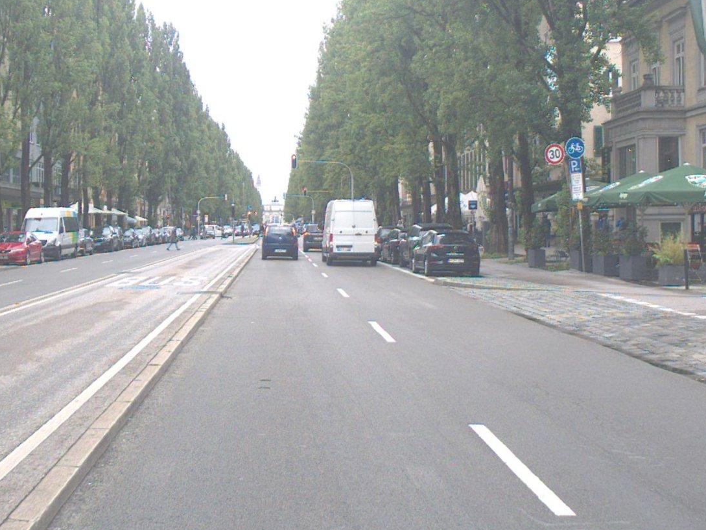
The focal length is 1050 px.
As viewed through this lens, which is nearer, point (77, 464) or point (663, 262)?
point (77, 464)

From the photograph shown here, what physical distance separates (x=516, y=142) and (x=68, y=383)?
29.7 metres

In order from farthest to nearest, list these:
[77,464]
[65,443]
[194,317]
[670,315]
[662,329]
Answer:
[670,315], [194,317], [662,329], [65,443], [77,464]

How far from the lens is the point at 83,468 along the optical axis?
614 cm

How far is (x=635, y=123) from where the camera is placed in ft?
142

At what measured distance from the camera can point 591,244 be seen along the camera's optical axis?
1235 inches

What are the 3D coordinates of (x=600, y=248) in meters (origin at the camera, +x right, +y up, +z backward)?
(7.27, 0.49, -31.18)

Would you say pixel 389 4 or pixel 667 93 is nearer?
pixel 667 93

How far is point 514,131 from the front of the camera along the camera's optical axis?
38270 mm

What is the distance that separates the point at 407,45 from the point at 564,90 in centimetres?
2434

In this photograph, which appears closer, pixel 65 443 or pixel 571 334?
pixel 65 443

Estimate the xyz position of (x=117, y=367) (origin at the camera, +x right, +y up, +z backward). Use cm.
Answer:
(-238, -98, -1049)

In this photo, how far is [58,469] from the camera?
240 inches

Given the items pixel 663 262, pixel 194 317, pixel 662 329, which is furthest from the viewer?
pixel 663 262

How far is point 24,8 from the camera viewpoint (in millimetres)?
61975

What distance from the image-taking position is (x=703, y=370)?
453 inches

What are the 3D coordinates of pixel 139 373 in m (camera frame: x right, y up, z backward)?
(-2.09, -1.01, -10.19)

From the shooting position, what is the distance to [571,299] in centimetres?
2113

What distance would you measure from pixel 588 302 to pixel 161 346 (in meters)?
10.3

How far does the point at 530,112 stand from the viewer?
3483cm

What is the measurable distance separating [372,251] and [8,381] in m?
32.0

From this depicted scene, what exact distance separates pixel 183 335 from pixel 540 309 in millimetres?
8087

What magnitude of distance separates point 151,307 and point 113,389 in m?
9.14
